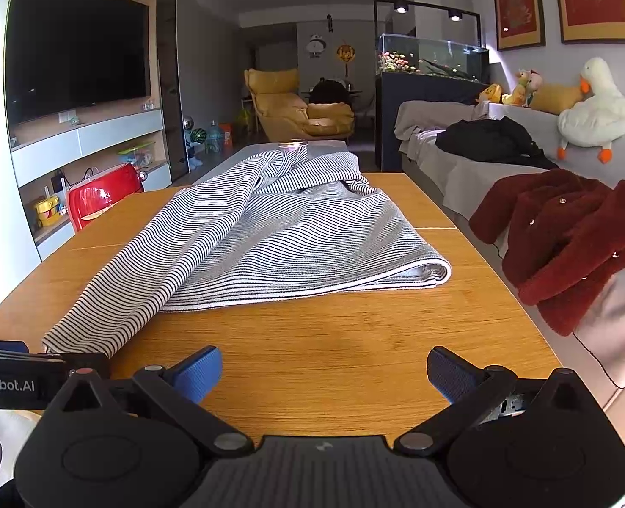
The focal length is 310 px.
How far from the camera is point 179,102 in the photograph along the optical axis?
110.65 inches

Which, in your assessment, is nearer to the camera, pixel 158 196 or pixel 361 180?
pixel 361 180

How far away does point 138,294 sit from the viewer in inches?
9.64

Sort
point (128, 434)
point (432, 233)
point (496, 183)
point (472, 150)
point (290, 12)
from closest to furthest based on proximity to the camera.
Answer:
point (128, 434) → point (432, 233) → point (496, 183) → point (472, 150) → point (290, 12)

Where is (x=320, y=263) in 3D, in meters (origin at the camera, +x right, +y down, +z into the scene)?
(0.007, 0.009, 0.287)

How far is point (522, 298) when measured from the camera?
1.722ft

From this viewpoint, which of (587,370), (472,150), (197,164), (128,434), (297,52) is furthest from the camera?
(297,52)

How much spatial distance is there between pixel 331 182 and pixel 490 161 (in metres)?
1.109

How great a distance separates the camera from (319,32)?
508.4 centimetres

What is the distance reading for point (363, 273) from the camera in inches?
9.90

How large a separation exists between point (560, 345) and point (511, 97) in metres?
2.085

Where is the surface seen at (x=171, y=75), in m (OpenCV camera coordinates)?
(-1.415, -1.794, 2.567)

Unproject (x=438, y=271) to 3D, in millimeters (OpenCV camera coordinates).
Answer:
(108, 14, 256)

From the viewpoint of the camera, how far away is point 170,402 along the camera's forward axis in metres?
0.067

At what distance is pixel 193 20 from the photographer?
122.70 inches

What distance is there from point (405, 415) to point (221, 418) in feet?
0.339

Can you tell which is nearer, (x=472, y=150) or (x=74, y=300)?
(x=74, y=300)

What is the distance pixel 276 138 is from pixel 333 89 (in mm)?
1751

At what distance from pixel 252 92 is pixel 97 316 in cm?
287.8

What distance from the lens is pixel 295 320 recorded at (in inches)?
9.08

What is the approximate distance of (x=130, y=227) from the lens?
1.430 feet

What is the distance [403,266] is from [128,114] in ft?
9.174

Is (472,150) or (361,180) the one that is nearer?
(361,180)
